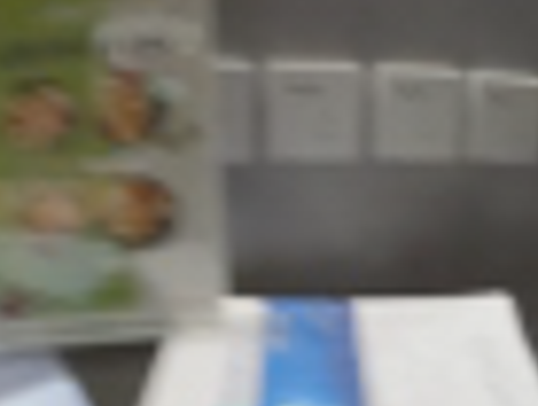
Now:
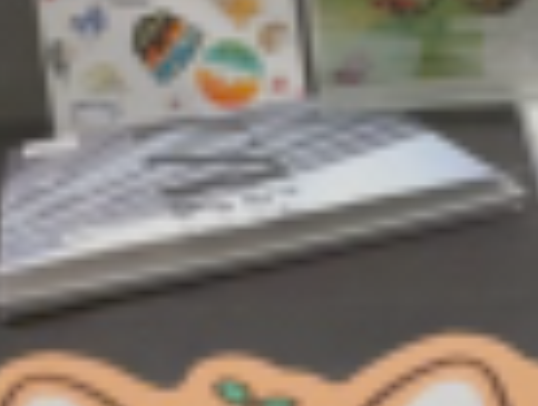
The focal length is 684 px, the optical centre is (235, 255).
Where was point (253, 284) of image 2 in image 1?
out of view
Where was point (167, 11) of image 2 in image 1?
out of view
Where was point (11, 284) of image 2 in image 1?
out of view
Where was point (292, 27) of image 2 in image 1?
out of view
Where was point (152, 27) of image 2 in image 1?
out of view
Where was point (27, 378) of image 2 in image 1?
out of view
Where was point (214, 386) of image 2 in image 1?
out of view
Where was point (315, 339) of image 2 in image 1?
out of view
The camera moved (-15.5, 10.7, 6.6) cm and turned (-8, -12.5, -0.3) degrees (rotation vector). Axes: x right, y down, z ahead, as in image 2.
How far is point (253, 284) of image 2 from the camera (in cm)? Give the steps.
Same point in image 1: out of view, so can't triangulate
Depth by eye ≈ 33.9 cm
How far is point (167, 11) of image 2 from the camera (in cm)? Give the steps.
Same point in image 1: out of view, so can't triangulate
Depth by eye ≈ 53.0 cm
